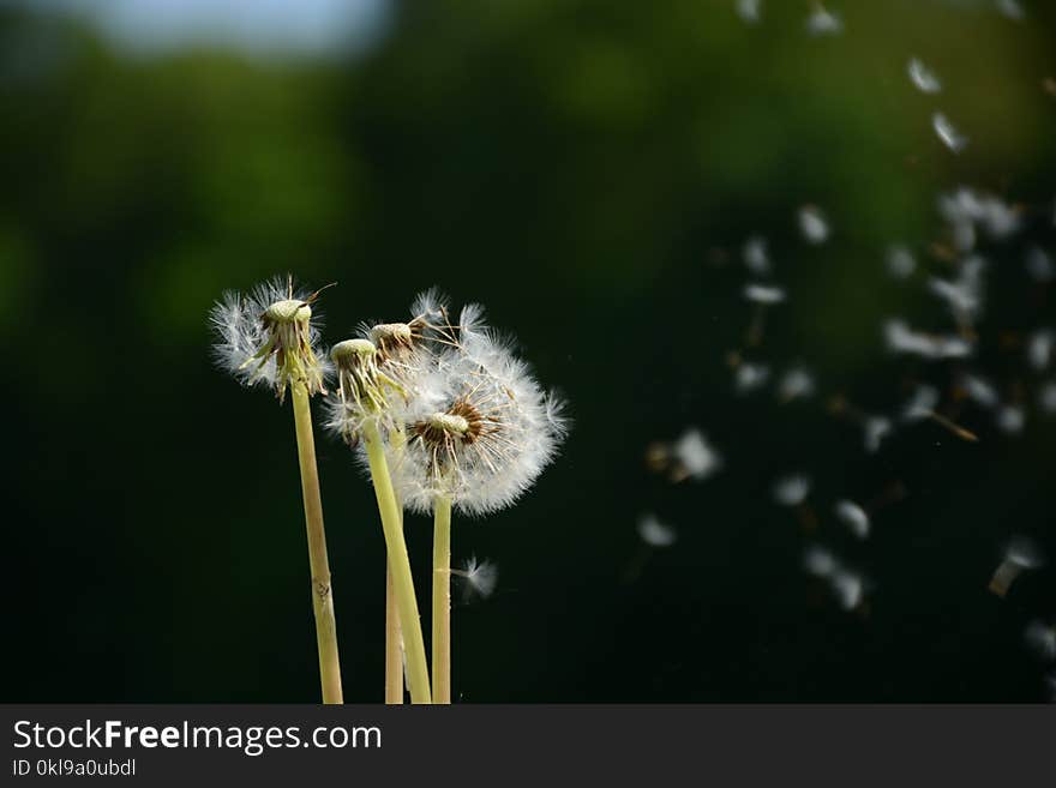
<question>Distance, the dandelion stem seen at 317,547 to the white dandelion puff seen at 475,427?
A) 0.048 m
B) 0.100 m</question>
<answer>A) 0.048 m</answer>
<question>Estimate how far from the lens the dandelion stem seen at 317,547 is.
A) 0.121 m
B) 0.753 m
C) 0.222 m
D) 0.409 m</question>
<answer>D) 0.409 m</answer>
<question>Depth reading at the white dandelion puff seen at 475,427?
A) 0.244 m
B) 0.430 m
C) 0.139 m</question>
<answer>B) 0.430 m</answer>
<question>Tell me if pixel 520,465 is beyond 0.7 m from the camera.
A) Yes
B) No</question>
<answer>B) No</answer>
